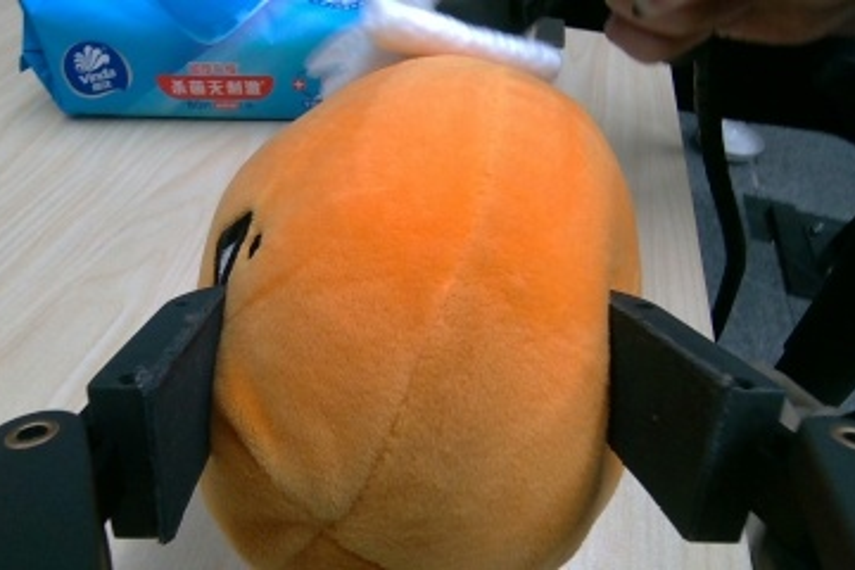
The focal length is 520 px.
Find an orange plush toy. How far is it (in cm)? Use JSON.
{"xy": [423, 243], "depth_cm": 7.4}
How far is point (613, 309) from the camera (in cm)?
8.6
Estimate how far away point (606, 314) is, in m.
0.086
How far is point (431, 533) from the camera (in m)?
0.071
